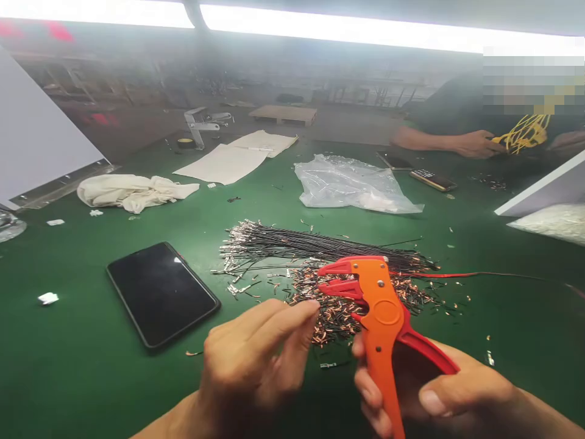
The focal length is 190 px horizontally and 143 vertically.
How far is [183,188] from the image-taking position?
44.3cm

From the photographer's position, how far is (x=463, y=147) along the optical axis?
1.862 feet

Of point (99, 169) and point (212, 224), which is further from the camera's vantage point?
point (99, 169)

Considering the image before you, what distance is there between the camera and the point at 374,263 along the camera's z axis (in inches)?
7.01

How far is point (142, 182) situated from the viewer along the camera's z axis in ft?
1.309

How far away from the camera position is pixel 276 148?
0.653 metres

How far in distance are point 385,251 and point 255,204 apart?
0.284 meters

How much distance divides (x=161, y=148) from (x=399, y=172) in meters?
0.781

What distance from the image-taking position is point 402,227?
37.5cm

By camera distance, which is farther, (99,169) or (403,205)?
(99,169)

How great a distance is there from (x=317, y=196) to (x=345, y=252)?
16.9cm

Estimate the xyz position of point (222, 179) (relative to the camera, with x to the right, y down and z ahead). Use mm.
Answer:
(-171, -134, 494)

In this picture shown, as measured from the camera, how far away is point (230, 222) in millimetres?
377

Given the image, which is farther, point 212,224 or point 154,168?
point 154,168

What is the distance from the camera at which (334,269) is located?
175 millimetres

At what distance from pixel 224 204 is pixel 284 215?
133mm

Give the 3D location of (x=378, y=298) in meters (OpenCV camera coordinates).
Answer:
(0.075, 0.091, 0.162)

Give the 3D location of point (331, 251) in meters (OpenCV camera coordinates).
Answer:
(0.065, 0.069, 0.312)

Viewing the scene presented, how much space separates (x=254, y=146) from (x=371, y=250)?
0.592 meters

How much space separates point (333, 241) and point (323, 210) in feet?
0.368

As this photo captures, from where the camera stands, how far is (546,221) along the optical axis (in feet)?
1.117
